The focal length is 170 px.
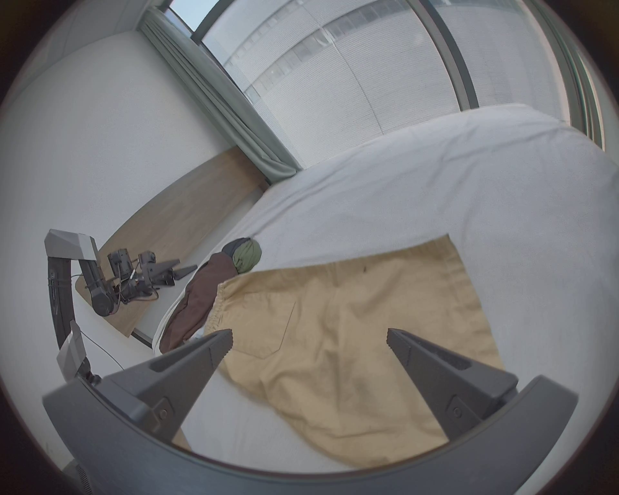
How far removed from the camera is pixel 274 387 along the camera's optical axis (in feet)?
0.557

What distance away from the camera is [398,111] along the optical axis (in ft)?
2.611

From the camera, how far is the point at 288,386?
0.167 metres

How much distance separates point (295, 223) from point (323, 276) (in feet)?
0.978

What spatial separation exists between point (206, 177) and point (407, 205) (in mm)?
1211

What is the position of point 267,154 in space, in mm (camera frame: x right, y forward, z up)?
(-322, 1182, 729)

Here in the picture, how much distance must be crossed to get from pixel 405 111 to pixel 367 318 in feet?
4.061

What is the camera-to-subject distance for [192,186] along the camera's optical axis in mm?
919

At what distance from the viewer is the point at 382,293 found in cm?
21.4

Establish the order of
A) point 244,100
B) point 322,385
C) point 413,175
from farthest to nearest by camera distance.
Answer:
point 244,100
point 413,175
point 322,385

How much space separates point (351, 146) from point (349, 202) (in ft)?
2.884

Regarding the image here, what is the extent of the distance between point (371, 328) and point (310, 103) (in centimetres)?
133.9

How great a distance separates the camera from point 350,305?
229mm

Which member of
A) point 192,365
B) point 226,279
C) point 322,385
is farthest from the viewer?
point 226,279

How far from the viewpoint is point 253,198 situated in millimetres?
1340

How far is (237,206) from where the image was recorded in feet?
3.986

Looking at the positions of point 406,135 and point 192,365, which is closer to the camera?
point 192,365

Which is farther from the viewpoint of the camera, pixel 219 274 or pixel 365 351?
pixel 219 274

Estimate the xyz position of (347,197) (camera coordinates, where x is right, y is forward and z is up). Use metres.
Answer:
(0.117, 0.481, 0.151)

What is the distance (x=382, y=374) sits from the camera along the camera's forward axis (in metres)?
0.146

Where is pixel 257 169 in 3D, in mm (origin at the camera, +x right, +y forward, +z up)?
(-448, 1345, 687)
